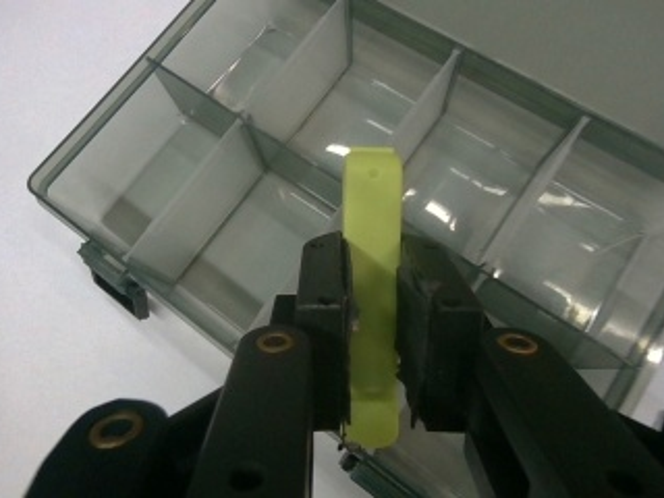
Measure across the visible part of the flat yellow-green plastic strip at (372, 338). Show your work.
Physical size ≈ 6.4 cm
Edge pixels: (372, 148), (372, 449)
Size in pixels = 449 − 148 = 301 px
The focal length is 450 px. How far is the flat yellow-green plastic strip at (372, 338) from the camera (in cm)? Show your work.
Distance from the camera = focal length × physical size / size in pixels = 450 × 6.4 / 301 = 9.6 cm
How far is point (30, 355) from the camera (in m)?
0.182
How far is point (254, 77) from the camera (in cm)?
20.8
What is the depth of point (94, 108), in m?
0.163
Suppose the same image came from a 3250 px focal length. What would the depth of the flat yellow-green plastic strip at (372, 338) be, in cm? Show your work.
Distance from the camera = focal length × physical size / size in pixels = 3250 × 6.4 / 301 = 69.1 cm
